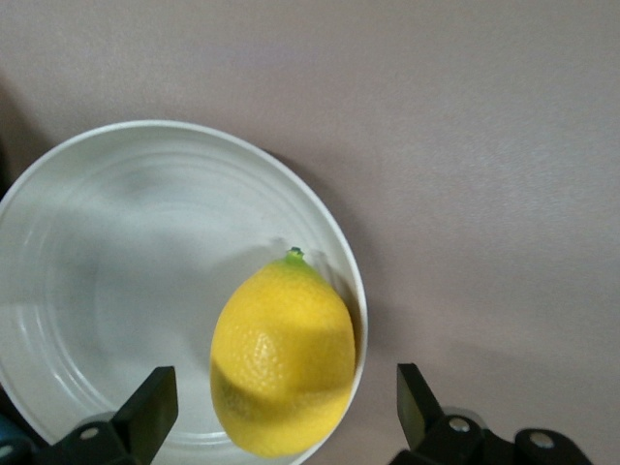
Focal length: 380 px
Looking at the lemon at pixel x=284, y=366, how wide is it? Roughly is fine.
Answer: 70 millimetres.
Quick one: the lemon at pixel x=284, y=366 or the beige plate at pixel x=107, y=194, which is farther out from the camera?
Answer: The beige plate.
